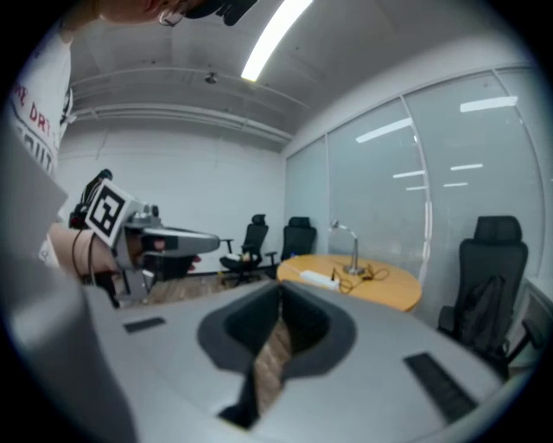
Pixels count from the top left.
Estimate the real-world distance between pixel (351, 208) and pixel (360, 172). 41 cm.
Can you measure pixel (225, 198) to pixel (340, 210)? 194 cm.
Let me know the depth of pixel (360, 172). 126 cm.
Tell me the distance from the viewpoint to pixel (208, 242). 17 cm.
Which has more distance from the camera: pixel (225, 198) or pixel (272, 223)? Pixel (272, 223).
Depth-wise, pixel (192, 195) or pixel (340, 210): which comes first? Pixel (340, 210).
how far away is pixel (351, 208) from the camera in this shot 137 cm.
